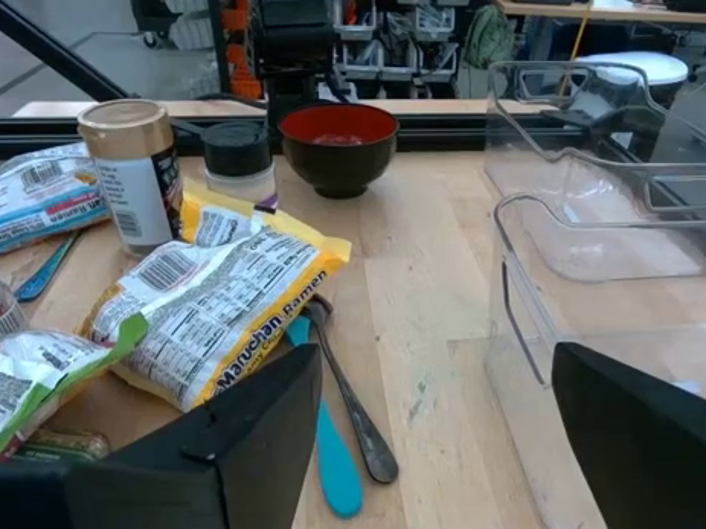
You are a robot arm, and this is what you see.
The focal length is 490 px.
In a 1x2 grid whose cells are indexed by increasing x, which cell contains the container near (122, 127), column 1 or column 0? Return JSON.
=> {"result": "column 0"}
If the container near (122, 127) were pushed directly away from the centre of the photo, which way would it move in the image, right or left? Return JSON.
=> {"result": "left"}
